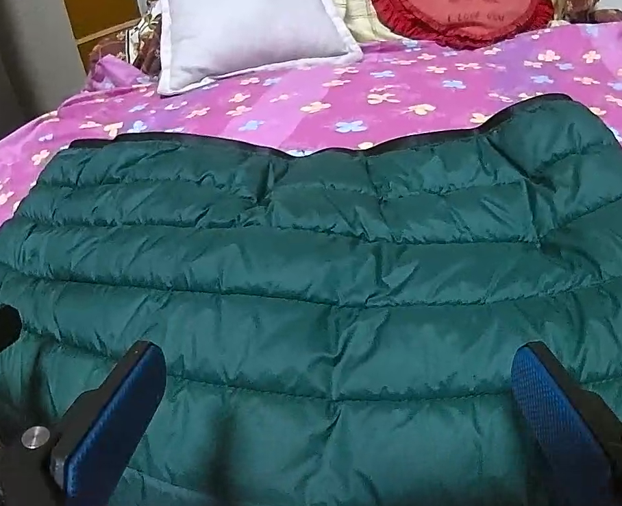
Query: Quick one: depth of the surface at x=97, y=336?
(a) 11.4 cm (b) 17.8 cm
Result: b
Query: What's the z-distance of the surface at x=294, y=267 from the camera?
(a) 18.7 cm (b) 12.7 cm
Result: a
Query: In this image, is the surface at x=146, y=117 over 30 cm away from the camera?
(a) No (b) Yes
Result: b
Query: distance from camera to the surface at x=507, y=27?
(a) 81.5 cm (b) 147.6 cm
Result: a
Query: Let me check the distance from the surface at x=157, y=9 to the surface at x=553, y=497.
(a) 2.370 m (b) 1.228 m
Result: b
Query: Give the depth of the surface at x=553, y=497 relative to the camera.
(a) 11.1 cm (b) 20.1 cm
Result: a
